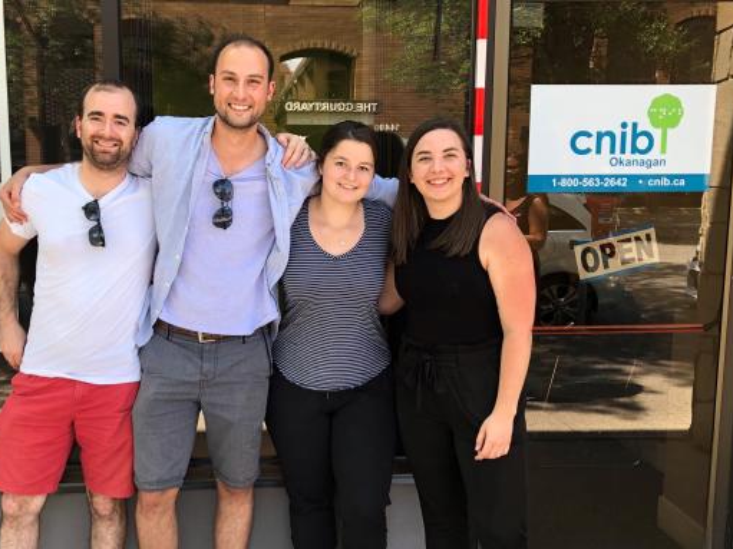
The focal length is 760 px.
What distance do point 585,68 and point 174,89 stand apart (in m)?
1.68

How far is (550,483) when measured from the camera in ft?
11.7

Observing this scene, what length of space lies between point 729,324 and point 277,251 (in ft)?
6.63

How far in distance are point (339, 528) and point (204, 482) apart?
21.9 inches

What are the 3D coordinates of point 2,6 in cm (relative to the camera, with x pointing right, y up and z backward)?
(-139, 103, -281)

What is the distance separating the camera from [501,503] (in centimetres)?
234

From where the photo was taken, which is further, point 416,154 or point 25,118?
point 25,118

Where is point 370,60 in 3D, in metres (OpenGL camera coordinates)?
(0.01, 0.83, -2.97)

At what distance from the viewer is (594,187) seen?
3257 millimetres

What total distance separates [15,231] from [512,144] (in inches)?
75.6

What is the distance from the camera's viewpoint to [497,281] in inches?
88.8

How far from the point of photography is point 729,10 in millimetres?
3307

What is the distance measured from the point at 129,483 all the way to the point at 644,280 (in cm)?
239

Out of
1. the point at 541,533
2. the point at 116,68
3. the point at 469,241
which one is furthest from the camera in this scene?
the point at 541,533

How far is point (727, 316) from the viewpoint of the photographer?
3.30 metres

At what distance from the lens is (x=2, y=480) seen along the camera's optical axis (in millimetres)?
2418

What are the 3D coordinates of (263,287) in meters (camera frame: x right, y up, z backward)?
(-0.33, -0.04, -2.43)

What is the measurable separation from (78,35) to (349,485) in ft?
6.24

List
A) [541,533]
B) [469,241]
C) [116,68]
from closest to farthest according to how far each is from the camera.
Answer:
[469,241]
[116,68]
[541,533]

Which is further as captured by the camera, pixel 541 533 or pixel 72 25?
pixel 541 533

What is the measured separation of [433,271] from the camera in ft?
7.58

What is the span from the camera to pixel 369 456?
2.41 metres

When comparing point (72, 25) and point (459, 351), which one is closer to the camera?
point (459, 351)
